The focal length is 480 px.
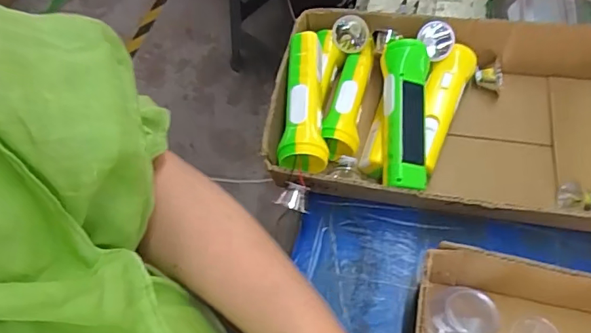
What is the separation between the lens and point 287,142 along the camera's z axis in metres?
0.48

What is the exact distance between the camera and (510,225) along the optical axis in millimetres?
511

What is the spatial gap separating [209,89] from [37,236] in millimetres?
1533

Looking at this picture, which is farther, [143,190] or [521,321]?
[521,321]

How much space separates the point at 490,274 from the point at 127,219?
33.4cm

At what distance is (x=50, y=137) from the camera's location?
8.31 inches

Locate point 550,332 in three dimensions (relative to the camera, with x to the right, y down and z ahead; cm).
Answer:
(23.4, 15.3, 44.0)

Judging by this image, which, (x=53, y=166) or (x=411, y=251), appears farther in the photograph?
(x=411, y=251)

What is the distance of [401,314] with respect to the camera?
1.555 ft

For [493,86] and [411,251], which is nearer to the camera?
[411,251]

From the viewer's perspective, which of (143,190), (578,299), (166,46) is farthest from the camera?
(166,46)

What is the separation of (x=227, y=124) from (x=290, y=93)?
1.13m

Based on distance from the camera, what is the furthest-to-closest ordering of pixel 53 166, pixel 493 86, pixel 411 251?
pixel 493 86 → pixel 411 251 → pixel 53 166

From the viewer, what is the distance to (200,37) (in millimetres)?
1838

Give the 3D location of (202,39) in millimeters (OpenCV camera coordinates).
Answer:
(-355, -488, 1833)

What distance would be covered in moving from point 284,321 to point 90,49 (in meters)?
0.18

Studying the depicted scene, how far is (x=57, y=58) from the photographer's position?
0.778 feet

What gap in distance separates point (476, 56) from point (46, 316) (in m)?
0.54

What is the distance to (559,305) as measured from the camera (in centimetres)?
45.7

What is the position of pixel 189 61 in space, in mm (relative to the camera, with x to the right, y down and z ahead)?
(-393, -391, 1779)

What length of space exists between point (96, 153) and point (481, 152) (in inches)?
18.75

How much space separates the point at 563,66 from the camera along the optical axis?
585mm

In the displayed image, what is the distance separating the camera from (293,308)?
27.8 cm
